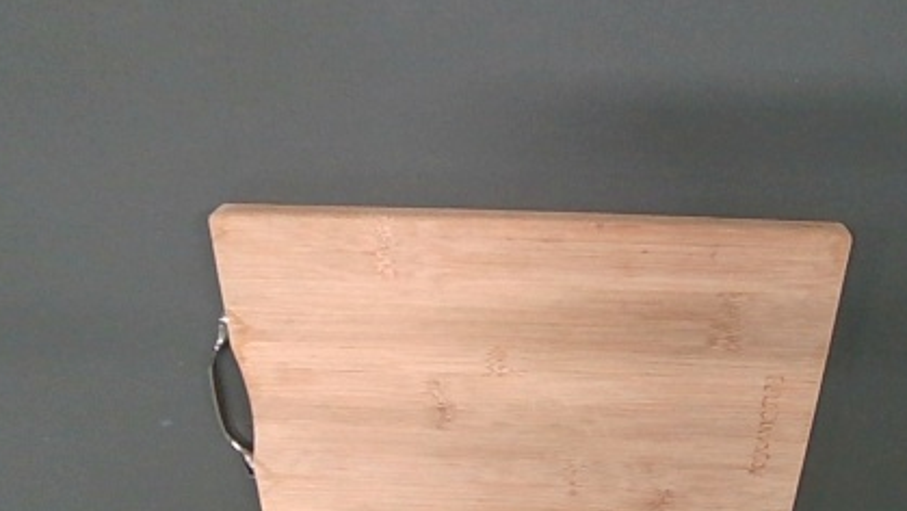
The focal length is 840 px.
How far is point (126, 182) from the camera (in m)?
0.44
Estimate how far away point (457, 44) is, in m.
0.40
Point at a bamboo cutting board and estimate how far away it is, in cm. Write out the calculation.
Location: (488, 390)
Edges: (246, 381), (815, 402)
Span in pixels = √((815 − 246)² + (402 − 381)²) = 569 px
Real span ≈ 32.4 cm
Depth = focal length × real span ÷ span in pixels = 840 × 32.4 ÷ 569 = 47.8 cm
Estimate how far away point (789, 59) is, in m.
0.40
